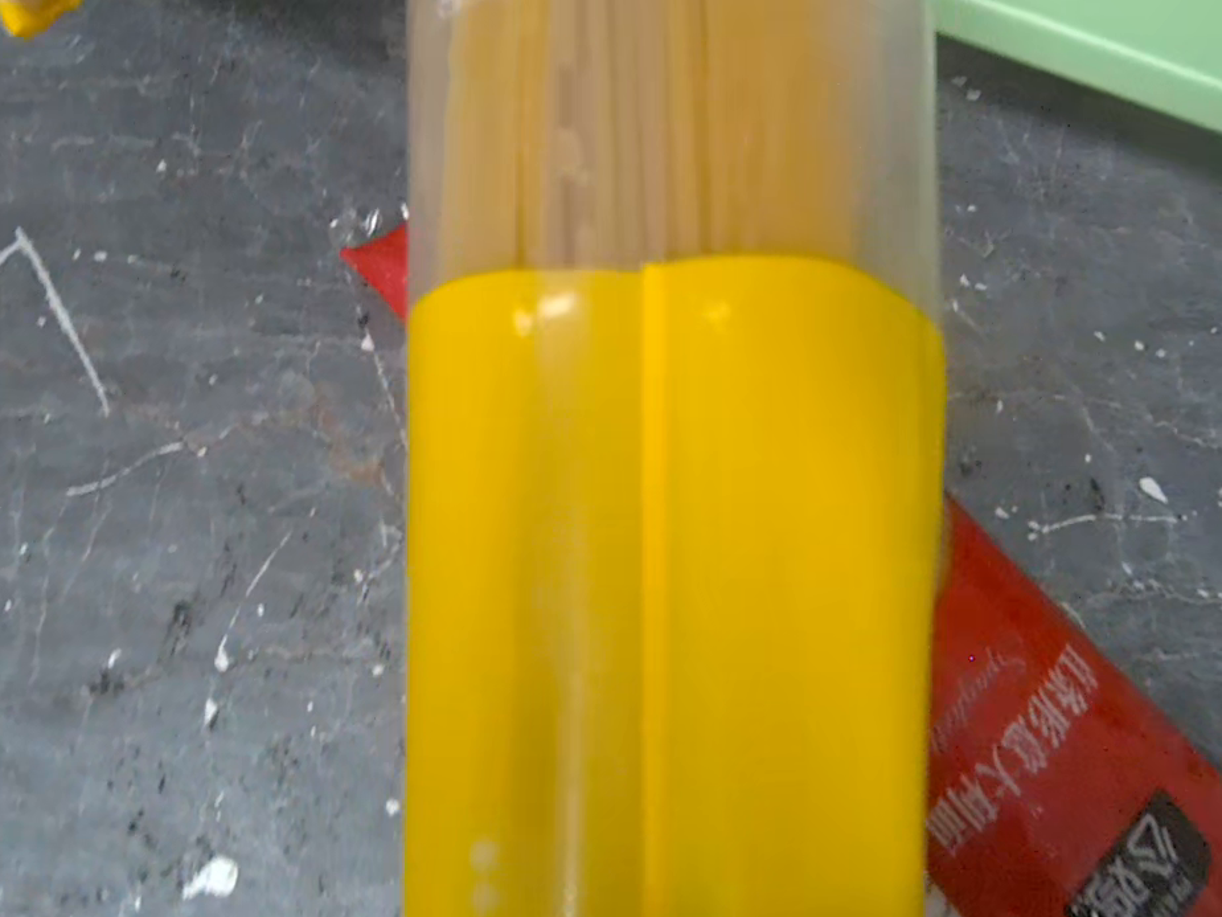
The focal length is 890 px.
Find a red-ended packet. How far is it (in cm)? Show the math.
Position in the image: (1114, 862)
Endpoints: (954, 905), (1147, 703)
Span in the image = sqrt((1147 - 954)**2 + (905 - 703)**2) = 279 px
True span ~ 7.1 cm
Depth = focal length * true span / span in the image = 890 * 7.1 / 279 = 22.6 cm
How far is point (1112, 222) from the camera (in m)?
0.313
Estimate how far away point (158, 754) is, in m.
0.235
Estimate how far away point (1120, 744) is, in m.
0.226
